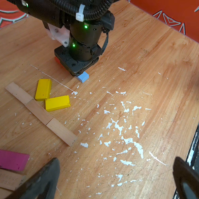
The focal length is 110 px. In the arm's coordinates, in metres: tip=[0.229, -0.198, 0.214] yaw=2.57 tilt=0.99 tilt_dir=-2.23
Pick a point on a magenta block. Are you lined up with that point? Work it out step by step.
Magenta block: pixel (9, 160)
Going straight down, the gripper lands at: (105, 165)
Error right in the picture ≈ -0.198 m
Error up in the picture ≈ 0.008 m
Picture right, in the arm's axes = (cos(yaw), sin(yaw)) = (cos(2.57), sin(2.57)) = (-0.841, 0.541)
Picture up, in the arm's axes = (-sin(yaw), cos(yaw)) = (-0.541, -0.841)
Move = error right · picture right + error up · picture up = -0.198 · (-0.841, 0.541) + 0.008 · (-0.541, -0.841) = (0.162, -0.114) m
Target = tip + move = (0.229, -0.198) + (0.162, -0.114) = (0.391, -0.312) m
Distance to move = √(0.162² + (-0.114)²) = 0.198 m
Lined up (within 0.02 m)? 0.198 ≥ 0.02, so no
